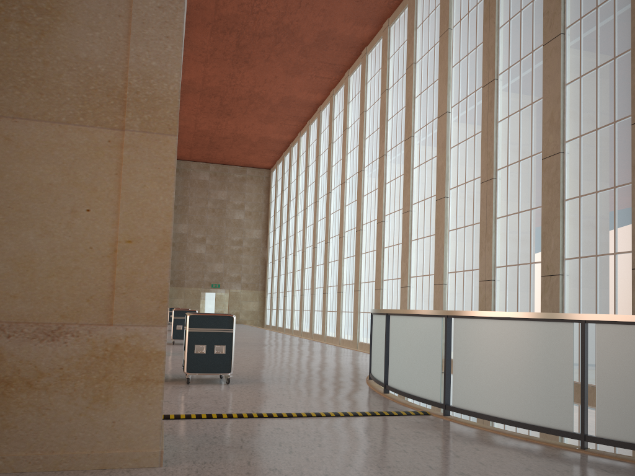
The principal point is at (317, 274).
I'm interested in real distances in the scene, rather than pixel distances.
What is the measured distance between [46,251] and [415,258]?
20.5m

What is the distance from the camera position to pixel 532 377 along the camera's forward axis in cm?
770

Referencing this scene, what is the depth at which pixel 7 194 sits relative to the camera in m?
5.51

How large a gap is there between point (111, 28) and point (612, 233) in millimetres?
12600

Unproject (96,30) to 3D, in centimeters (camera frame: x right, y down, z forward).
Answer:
(-235, -259, 583)

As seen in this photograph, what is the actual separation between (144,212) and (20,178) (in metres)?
1.25

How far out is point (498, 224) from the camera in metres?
18.6

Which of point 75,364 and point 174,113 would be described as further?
point 174,113

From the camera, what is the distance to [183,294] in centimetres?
5832

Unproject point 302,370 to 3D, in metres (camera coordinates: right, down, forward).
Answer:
(-0.42, 2.71, 15.32)

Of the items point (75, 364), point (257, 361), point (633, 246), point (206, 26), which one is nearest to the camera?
point (75, 364)

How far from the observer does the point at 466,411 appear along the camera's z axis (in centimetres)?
863

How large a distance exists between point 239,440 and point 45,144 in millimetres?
4113

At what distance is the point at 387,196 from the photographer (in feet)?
93.0

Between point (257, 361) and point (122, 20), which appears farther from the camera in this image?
point (257, 361)

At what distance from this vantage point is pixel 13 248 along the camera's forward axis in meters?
5.50

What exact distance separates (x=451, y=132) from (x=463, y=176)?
225cm

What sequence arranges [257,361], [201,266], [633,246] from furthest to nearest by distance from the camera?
[201,266], [257,361], [633,246]

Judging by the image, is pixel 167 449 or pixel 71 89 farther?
pixel 167 449

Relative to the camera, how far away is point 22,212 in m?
5.54

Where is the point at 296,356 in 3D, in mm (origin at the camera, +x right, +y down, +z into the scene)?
(-757, 3016, 19994)

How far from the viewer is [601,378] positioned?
22.9 feet

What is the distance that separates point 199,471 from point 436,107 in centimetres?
2107
